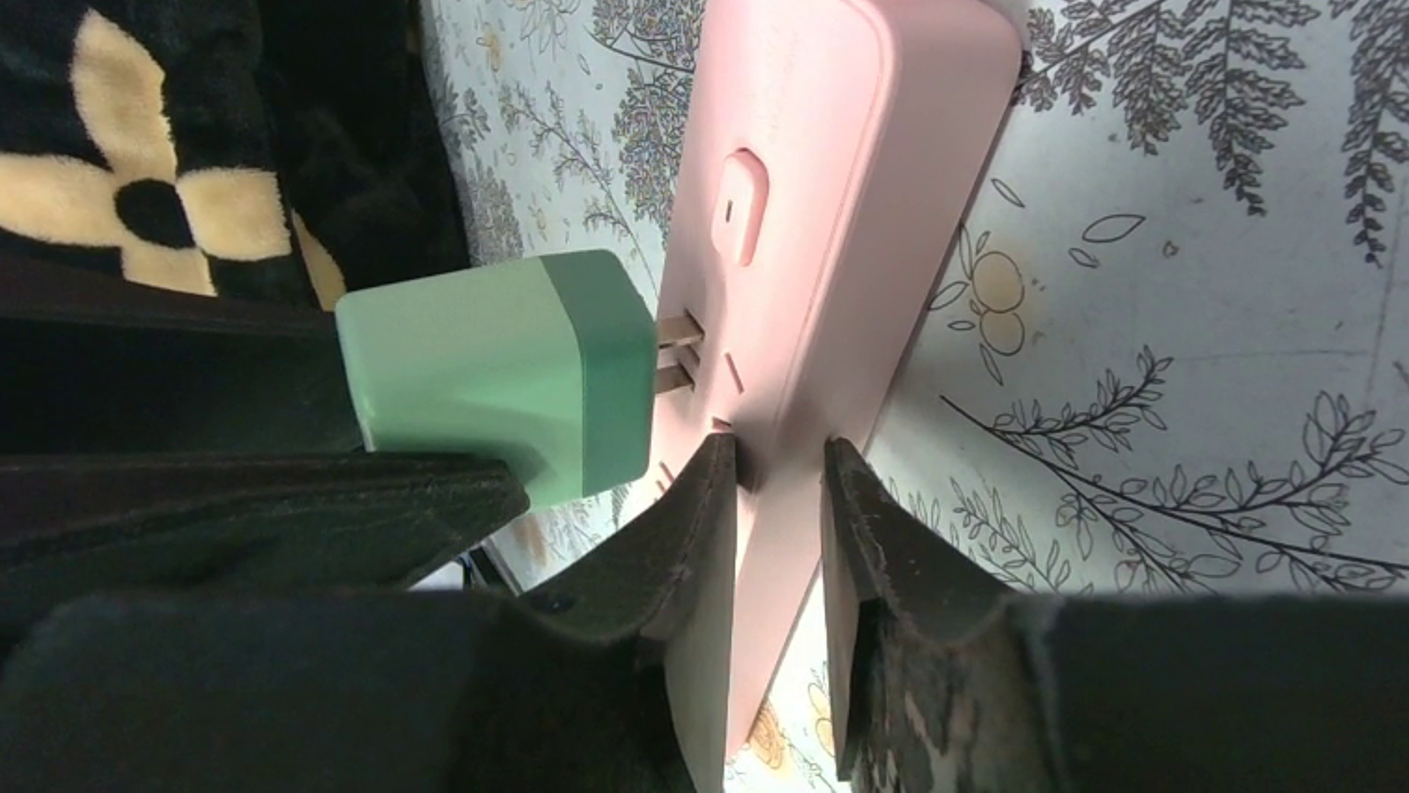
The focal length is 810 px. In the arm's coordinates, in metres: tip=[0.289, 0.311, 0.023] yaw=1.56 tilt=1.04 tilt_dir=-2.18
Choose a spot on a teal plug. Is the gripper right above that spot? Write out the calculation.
Teal plug: at (502, 353)
Where the gripper would land: (868, 424)
Offset right in the image ≈ -0.005 m
Offset up in the image ≈ 0.029 m
Image right, in the arm's axes = (cos(yaw), sin(yaw)) = (cos(1.56), sin(1.56)) = (0.011, 1.000)
Image up, in the arm's axes = (-sin(yaw), cos(yaw)) = (-1.000, 0.011)
Move = offset right × image right + offset up × image up = -0.005 × (0.011, 1.000) + 0.029 × (-1.000, 0.011) = (-0.029, -0.005) m
Target = tip + move = (0.289, 0.311) + (-0.029, -0.005) = (0.260, 0.306) m
Distance to move = √((-0.029)² + (-0.005)²) = 0.029 m
Lined up (within 0.02 m)? 0.029 ≥ 0.02, so no
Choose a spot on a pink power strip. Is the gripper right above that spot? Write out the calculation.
Pink power strip: at (853, 79)
Where the gripper would land: (868, 424)
Offset right in the image ≈ 0.027 m
Offset up in the image ≈ 0.066 m
Image right, in the arm's axes = (cos(yaw), sin(yaw)) = (cos(1.56), sin(1.56)) = (0.011, 1.000)
Image up, in the arm's axes = (-sin(yaw), cos(yaw)) = (-1.000, 0.011)
Move = offset right × image right + offset up × image up = 0.027 × (0.011, 1.000) + 0.066 × (-1.000, 0.011) = (-0.066, 0.028) m
Target = tip + move = (0.289, 0.311) + (-0.066, 0.028) = (0.223, 0.339) m
Distance to move = √((-0.066)² + 0.028²) = 0.072 m
Lined up (within 0.02 m)? 0.072 ≥ 0.02, so no
